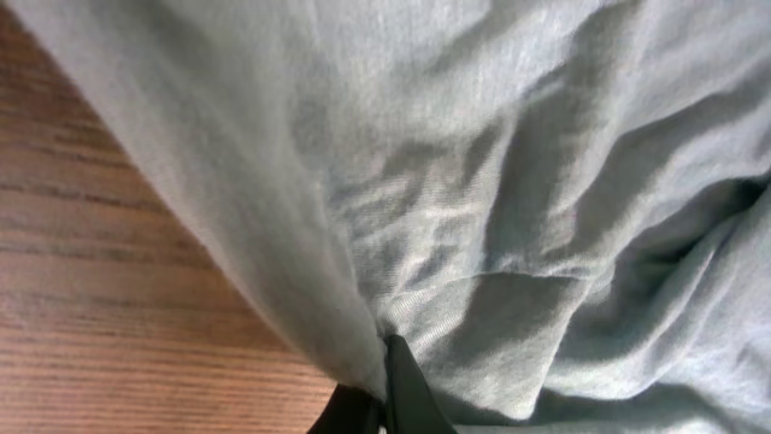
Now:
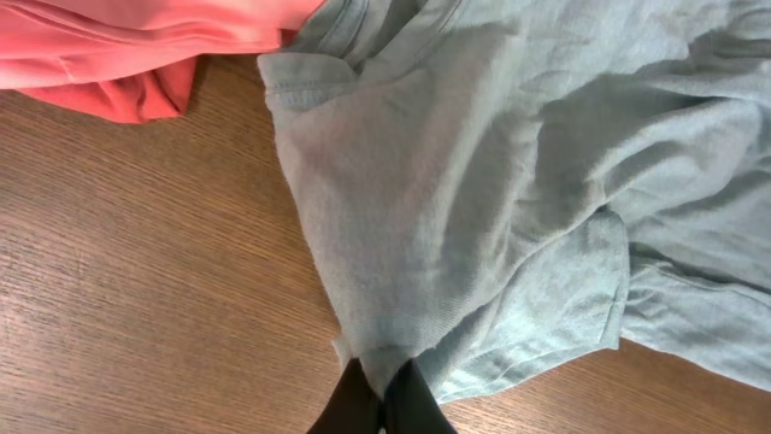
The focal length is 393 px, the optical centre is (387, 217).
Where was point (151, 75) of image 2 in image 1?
out of view
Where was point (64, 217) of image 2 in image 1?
out of view
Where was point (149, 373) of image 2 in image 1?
out of view
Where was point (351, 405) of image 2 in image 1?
on the gripper
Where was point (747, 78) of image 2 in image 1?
out of view
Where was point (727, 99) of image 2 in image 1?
out of view
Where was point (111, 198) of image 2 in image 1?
out of view
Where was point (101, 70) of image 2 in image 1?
out of view
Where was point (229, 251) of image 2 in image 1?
out of view
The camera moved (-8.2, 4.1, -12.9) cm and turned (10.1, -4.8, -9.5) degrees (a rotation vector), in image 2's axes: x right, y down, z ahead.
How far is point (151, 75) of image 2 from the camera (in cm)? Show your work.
In image 1: out of view, so can't triangulate
Estimated depth ≈ 17.0 cm
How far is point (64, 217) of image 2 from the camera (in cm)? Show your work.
In image 1: out of view, so can't triangulate
Estimated depth ≈ 18.4 cm
